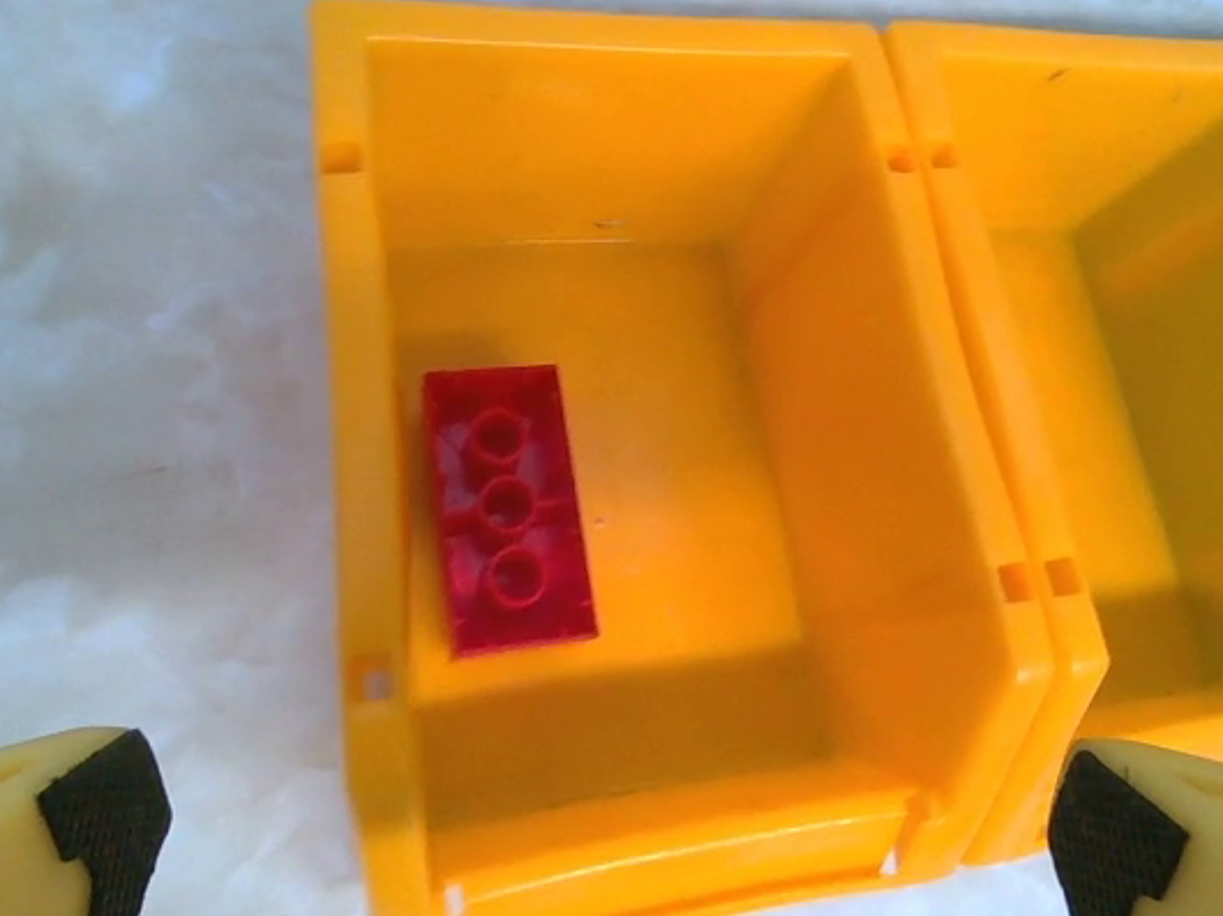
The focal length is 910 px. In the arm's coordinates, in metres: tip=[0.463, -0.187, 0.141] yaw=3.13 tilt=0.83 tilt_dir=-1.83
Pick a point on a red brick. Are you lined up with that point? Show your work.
Red brick: at (508, 506)
Going straight down, the gripper lands at: (467, 775)
Offset right in the picture ≈ 0.004 m
Offset up in the picture ≈ 0.057 m
Picture right, in the arm's axes = (cos(yaw), sin(yaw)) = (cos(3.13), sin(3.13)) = (-1.000, 0.012)
Picture up, in the arm's axes = (-sin(yaw), cos(yaw)) = (-0.012, -1.000)
Move = offset right * picture right + offset up * picture up = 0.004 * (-1.000, 0.012) + 0.057 * (-0.012, -1.000) = (-0.005, -0.057) m
Goal = tip + move = (0.463, -0.187) + (-0.005, -0.057) = (0.458, -0.244) m
Length of the move = sqrt((-0.005)^2 + (-0.057)^2) = 0.057 m
Lined up (within 0.02 m)? 0.057 >= 0.02, so no
